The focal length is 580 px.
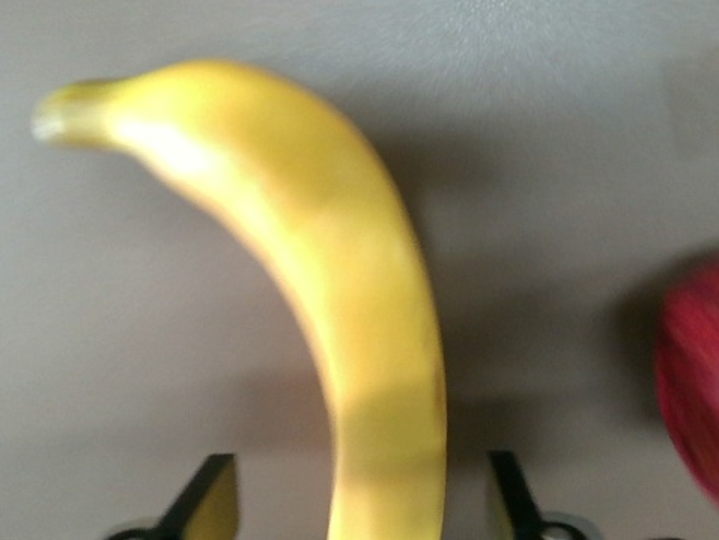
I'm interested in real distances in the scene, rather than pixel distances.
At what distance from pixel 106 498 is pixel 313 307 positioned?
0.12 meters

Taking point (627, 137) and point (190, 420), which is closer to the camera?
point (627, 137)

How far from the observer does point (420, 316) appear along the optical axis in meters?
0.14

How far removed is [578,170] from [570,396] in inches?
2.80

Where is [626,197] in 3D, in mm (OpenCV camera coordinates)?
(76, -21, 161)

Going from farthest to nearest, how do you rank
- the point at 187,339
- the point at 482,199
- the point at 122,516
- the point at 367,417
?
the point at 122,516
the point at 187,339
the point at 482,199
the point at 367,417

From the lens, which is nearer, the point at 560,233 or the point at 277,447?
the point at 560,233

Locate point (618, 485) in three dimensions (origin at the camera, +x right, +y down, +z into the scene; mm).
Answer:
(86, 71, 188)

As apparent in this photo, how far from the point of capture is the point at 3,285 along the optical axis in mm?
186

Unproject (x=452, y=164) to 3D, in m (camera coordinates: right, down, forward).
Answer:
(0.026, -0.030, 0.163)

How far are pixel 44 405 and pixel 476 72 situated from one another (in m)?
0.17

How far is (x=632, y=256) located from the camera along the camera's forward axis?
0.17 metres

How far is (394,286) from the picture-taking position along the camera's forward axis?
137 mm

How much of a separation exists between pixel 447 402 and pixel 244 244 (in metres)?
0.08

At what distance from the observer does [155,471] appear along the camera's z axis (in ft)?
0.66

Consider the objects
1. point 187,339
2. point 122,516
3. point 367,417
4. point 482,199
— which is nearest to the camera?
point 367,417

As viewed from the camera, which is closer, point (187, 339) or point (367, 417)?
point (367, 417)

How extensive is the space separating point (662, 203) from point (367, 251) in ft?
0.29

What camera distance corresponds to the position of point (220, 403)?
19.2cm

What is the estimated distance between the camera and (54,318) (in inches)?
7.41

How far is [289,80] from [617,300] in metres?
0.11

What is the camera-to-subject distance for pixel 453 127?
0.16m

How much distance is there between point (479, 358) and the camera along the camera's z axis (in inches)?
7.07
